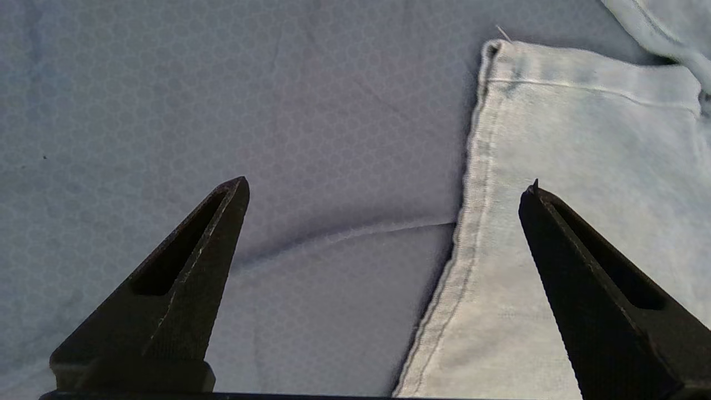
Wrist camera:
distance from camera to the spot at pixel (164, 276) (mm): 83
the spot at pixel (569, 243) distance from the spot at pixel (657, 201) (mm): 253
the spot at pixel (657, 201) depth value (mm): 271
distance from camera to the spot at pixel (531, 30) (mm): 222
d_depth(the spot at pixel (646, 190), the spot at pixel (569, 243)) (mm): 177
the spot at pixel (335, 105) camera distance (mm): 202
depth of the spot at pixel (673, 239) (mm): 286
